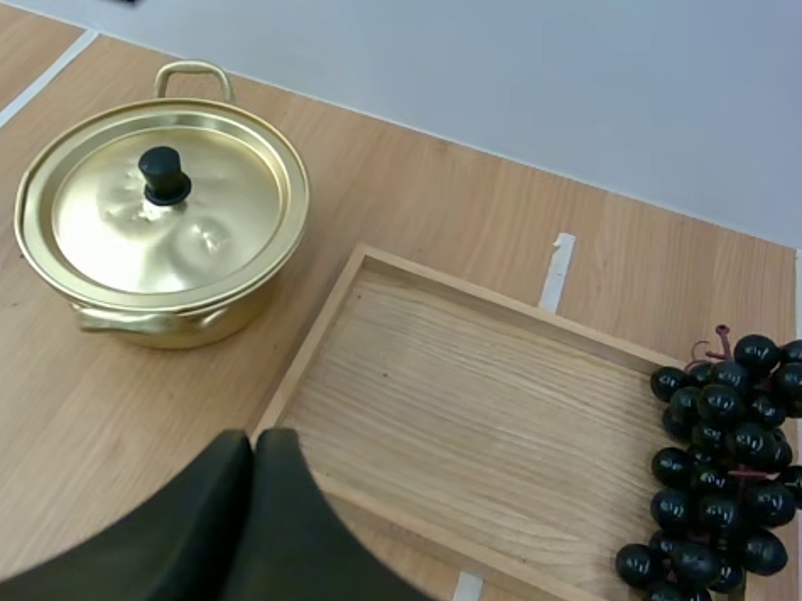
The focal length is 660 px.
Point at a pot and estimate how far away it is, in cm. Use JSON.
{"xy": [161, 282], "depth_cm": 35.1}
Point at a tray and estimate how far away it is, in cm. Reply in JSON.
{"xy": [461, 409], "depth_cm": 38.4}
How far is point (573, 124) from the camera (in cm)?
47.3
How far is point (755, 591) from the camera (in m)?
0.316
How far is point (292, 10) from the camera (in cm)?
49.8
